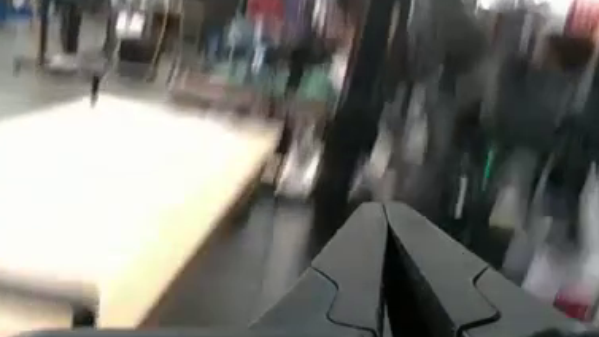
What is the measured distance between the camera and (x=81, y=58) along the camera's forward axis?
5475mm

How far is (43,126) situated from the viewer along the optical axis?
428mm

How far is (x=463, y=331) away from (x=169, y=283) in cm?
18.1

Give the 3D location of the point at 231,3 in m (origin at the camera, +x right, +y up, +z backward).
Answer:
(-0.660, 1.609, -5.007)

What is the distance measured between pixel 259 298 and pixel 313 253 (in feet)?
0.426

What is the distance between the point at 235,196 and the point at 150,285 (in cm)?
13.1

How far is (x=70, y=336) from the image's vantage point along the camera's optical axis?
3.7 cm

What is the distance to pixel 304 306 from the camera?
64mm

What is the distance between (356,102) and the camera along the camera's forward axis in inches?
28.13

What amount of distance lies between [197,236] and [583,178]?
0.663 metres

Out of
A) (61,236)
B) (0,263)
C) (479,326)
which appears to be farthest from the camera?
(61,236)

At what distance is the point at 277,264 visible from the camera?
586 mm

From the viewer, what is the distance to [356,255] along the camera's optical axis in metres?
0.078

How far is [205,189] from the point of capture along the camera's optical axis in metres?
0.341

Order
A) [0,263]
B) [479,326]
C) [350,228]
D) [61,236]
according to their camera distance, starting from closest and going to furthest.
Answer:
[479,326] → [350,228] → [0,263] → [61,236]

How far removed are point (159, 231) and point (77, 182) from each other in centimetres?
8.3

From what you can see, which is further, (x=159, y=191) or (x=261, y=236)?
(x=261, y=236)

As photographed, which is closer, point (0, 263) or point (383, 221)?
point (383, 221)

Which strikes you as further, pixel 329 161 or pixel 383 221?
pixel 329 161

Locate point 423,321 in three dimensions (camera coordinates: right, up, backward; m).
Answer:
(0.018, -0.022, -0.074)

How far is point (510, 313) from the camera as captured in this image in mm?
61

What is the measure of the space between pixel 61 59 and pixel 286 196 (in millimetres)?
5448

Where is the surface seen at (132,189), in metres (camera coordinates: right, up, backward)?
(-0.100, -0.012, -0.320)
